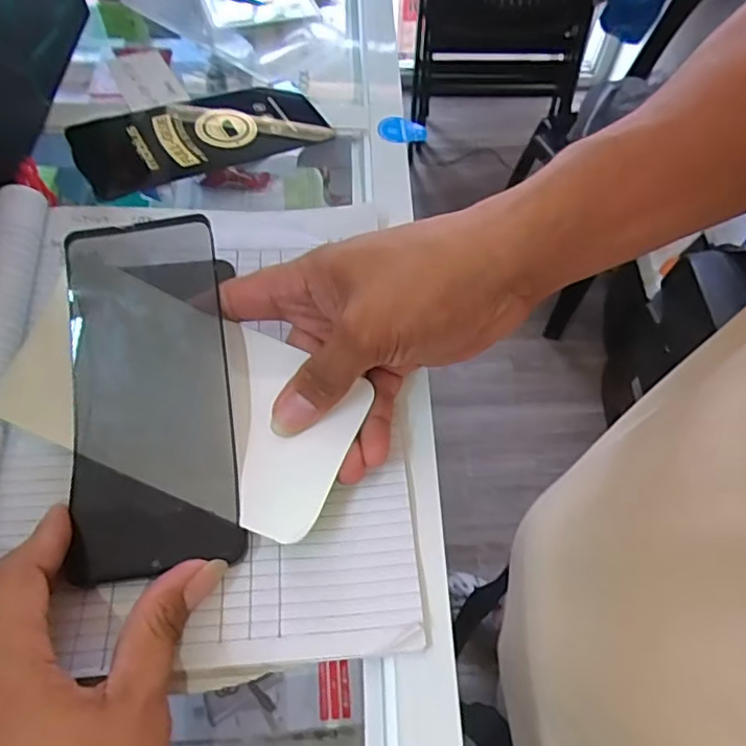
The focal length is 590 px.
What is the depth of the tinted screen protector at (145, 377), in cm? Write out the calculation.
Edge pixels: (114, 226), (152, 577)
True size ≈ 16.2 cm
Size in the image = sqrt((152 - 114)^2 + (577 - 226)^2) = 353 px
Distance = focal length * true size / size in the image = 590 * 16.2 / 353 = 27.1 cm
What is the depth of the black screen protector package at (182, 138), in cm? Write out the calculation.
Edge pixels: (77, 168), (314, 105)
True size ≈ 16.3 cm
Size in the image = sqrt((314 - 77)^2 + (168 - 105)^2) = 245 px
Distance = focal length * true size / size in the image = 590 * 16.3 / 245 = 39.3 cm
